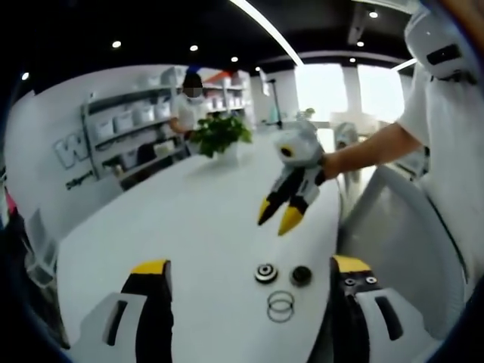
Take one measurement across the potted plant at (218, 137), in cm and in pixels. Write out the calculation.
True span ≈ 35.8 cm
Edges: (190, 137), (251, 137)
Span in pixels = 251 - 190 = 61 px
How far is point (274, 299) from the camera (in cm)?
22.7
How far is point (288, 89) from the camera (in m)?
4.497
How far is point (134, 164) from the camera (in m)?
1.904
